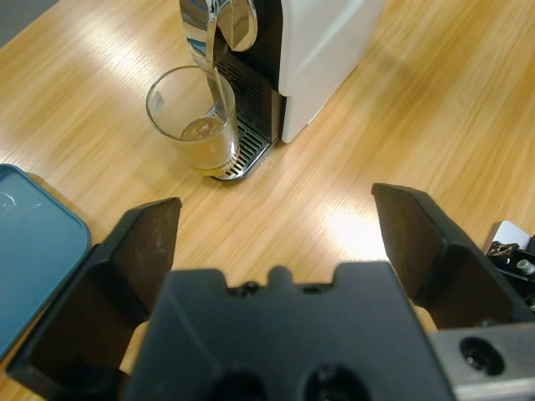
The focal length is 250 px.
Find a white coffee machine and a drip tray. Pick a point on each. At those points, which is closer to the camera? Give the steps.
White coffee machine: pixel (285, 53), depth ≈ 17.0 cm
Drip tray: pixel (253, 145), depth ≈ 29.1 cm
Compare the depths: 17.0 < 29.1
Closer: white coffee machine
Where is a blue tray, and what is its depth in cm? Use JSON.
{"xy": [45, 241], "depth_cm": 27.6}
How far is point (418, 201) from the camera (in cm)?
8.9
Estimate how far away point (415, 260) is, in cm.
8.8
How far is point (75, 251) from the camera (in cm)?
27.5
